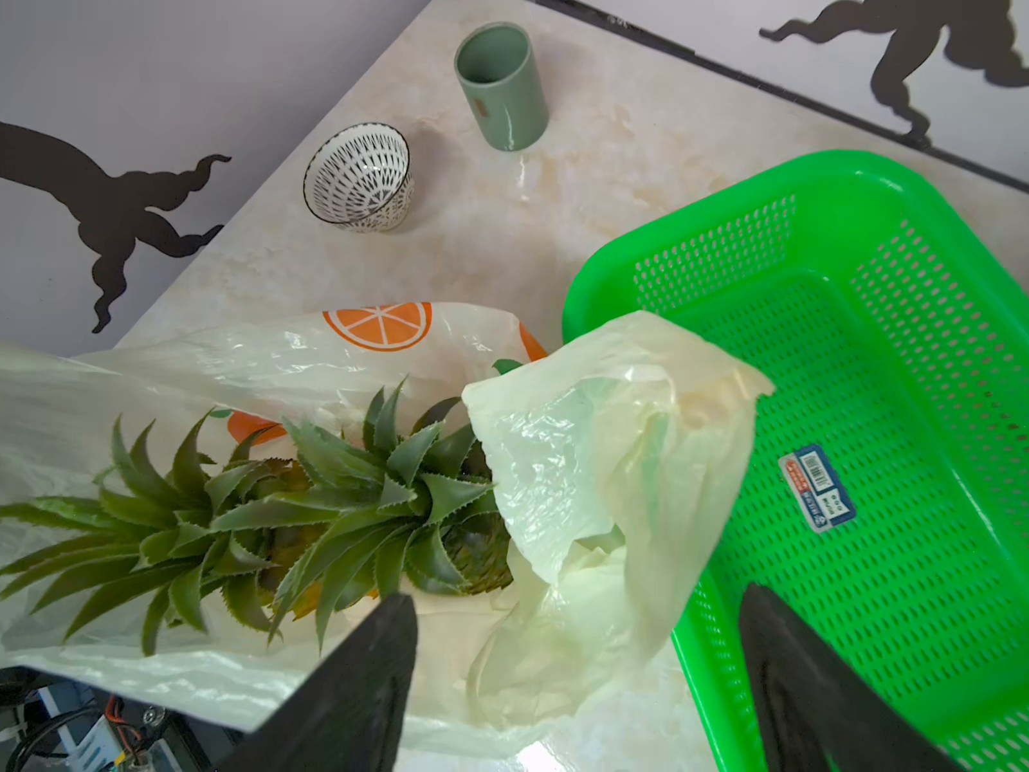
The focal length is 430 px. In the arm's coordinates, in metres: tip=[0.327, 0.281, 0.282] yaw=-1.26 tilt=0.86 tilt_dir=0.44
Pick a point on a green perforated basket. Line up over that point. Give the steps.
Green perforated basket: at (910, 401)
Spot straight below the gripper: (630, 578)
Offset right in the image ≈ 0.223 m
Offset up in the image ≈ 0.121 m
Image right, in the arm's axes = (cos(yaw), sin(yaw)) = (cos(-1.26), sin(-1.26)) = (0.306, -0.952)
Image up, in the arm's axes = (-sin(yaw), cos(yaw)) = (0.952, 0.306)
Move = offset right × image right + offset up × image up = 0.223 × (0.306, -0.952) + 0.121 × (0.952, 0.306) = (0.183, -0.175) m
Target = tip + move = (0.327, 0.281) + (0.183, -0.175) = (0.510, 0.106) m
Length of the move = √(0.183² + (-0.175)²) = 0.253 m
Lined up to begin with (within 0.02 m)? 0.253 ≥ 0.02, so no
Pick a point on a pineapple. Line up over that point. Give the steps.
Pineapple: at (375, 494)
Spot straight below the gripper: (630, 578)
Offset right in the image ≈ -0.101 m
Offset up in the image ≈ 0.036 m
Image right, in the arm's axes = (cos(yaw), sin(yaw)) = (cos(-1.26), sin(-1.26)) = (0.306, -0.952)
Image up, in the arm's axes = (-sin(yaw), cos(yaw)) = (0.952, 0.306)
Move = offset right × image right + offset up × image up = -0.101 × (0.306, -0.952) + 0.036 × (0.952, 0.306) = (0.003, 0.107) m
Target = tip + move = (0.327, 0.281) + (0.003, 0.107) = (0.330, 0.388) m
Length of the move = √(0.003² + 0.107²) = 0.107 m
Lined up to begin with (within 0.02 m)? 0.107 ≥ 0.02, so no
